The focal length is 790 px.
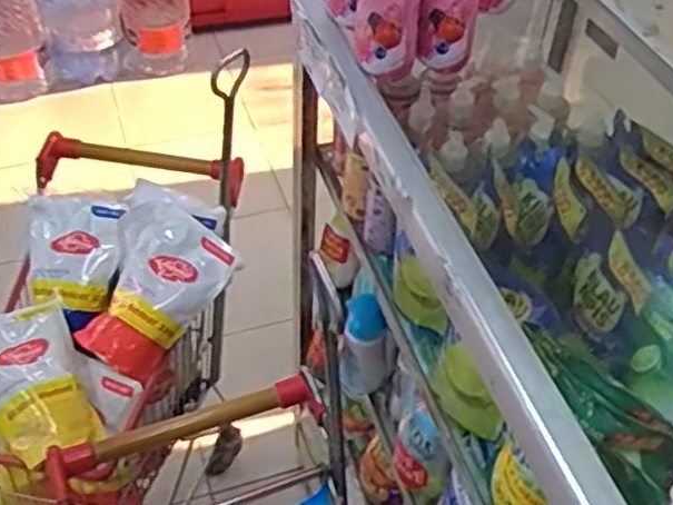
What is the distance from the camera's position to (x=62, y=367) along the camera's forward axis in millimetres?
1190

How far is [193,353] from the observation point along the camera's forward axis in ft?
4.482

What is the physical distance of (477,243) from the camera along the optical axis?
2.658 ft

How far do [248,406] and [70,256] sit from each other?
44.3cm

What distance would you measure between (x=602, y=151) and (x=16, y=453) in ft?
2.903

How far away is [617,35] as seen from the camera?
1.122m

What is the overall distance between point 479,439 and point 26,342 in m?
0.718

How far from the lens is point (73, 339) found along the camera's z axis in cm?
121.0

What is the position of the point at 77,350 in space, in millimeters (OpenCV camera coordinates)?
(-395, 150, 1211)

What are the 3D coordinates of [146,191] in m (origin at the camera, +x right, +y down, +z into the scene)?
(-0.305, -0.097, 1.272)

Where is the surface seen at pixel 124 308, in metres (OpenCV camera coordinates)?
(-0.320, 0.085, 1.195)

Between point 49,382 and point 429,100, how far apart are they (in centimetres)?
66.7

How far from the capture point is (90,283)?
50.38 inches

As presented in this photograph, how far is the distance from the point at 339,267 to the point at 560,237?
1.544 ft

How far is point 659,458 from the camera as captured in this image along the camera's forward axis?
0.587 m

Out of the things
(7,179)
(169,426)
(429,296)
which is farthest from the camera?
(7,179)

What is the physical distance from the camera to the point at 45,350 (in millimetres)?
1187

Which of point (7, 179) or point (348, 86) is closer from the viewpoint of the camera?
point (348, 86)

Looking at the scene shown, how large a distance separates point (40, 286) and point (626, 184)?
0.910 meters

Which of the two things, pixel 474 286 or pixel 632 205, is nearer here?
pixel 474 286

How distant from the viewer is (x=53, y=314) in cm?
122.7

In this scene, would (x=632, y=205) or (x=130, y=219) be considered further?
(x=130, y=219)

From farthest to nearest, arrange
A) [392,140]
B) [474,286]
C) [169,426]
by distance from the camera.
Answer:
[169,426]
[392,140]
[474,286]
